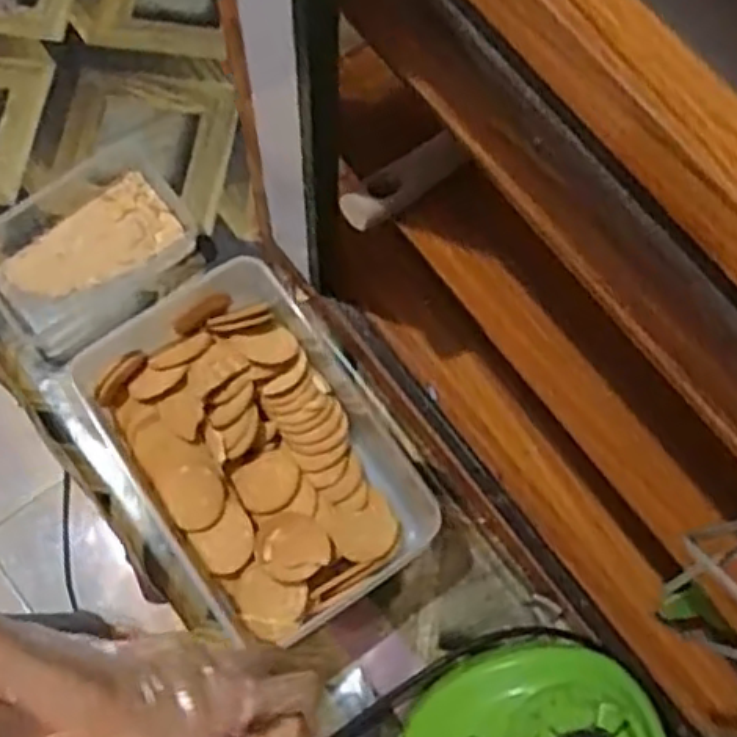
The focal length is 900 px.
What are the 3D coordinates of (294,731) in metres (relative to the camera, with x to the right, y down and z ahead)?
(-0.041, 0.202, 0.492)

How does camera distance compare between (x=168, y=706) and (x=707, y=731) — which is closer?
(x=168, y=706)

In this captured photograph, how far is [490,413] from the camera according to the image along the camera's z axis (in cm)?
82.2

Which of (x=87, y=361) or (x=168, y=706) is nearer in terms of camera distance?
(x=168, y=706)

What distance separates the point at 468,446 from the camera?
2.705ft

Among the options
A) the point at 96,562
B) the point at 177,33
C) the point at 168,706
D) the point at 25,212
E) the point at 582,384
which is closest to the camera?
the point at 168,706

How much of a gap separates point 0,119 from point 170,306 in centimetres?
29.8

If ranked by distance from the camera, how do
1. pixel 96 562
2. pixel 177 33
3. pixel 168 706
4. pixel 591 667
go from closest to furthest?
pixel 168 706, pixel 591 667, pixel 177 33, pixel 96 562

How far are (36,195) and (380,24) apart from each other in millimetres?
490

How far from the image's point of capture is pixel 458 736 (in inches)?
27.60

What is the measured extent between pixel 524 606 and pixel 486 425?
164 millimetres

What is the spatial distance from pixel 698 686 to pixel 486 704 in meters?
0.199

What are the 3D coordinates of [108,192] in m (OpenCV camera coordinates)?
(-0.267, -0.181, 0.915)

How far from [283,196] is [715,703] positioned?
0.655 m

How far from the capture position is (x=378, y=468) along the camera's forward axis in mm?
844

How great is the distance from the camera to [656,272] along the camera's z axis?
0.478 m

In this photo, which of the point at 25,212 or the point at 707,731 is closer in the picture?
the point at 707,731

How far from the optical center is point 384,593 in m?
0.817

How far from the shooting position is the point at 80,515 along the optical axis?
1.301m

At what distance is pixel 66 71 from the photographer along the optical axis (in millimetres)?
975

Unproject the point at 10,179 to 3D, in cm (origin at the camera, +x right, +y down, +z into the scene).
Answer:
(-37.0, -19.5, 91.6)

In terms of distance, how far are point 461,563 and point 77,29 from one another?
0.712 metres

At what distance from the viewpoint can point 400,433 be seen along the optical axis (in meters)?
0.843
